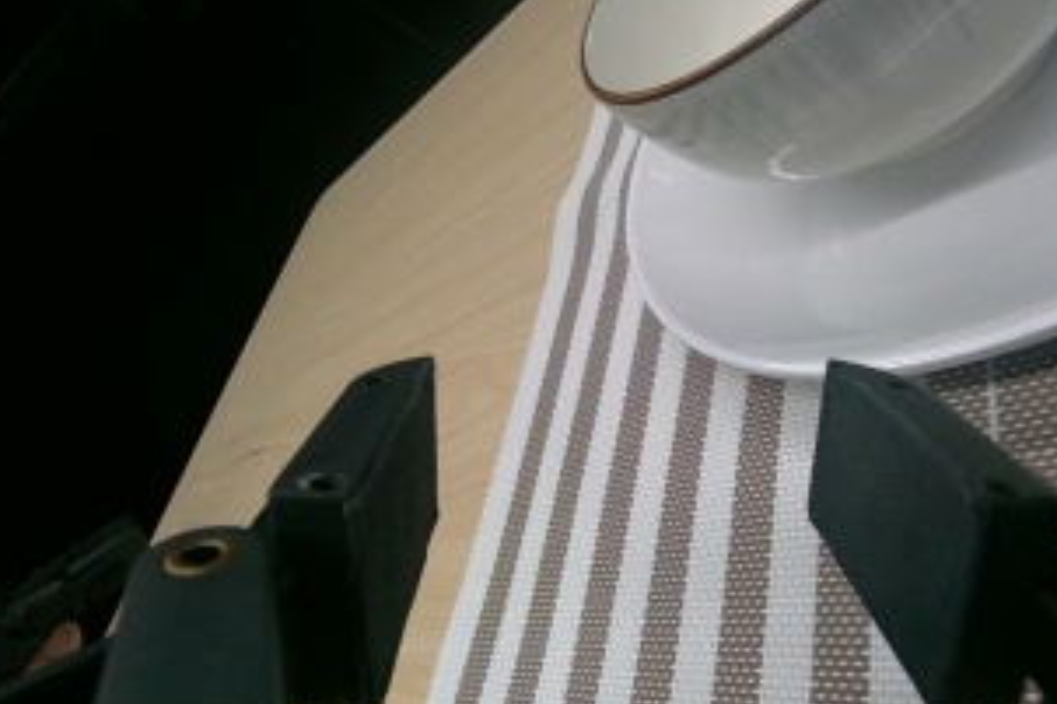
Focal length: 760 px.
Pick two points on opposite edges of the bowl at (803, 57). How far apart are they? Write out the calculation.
True size ≈ 9.5 cm
Edge pixels: (582, 57), (1041, 57)
Size in the image = 1041 − 582 = 459 px
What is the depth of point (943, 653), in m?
0.072
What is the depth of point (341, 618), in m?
0.073
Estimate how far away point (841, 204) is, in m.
0.187
